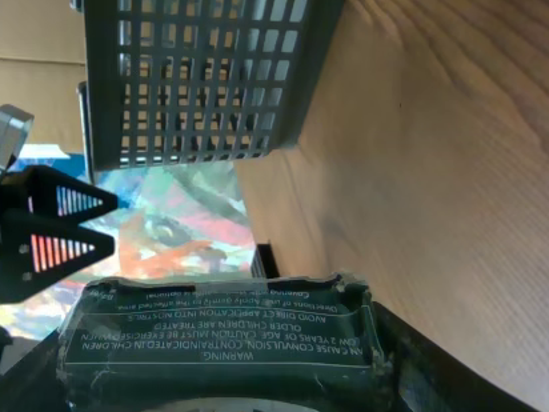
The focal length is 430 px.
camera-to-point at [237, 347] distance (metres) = 0.074
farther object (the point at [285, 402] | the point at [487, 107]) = point at [487, 107]
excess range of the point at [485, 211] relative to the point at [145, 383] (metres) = 0.222
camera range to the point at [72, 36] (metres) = 0.794
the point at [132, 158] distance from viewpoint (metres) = 0.531
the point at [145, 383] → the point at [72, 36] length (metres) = 0.894
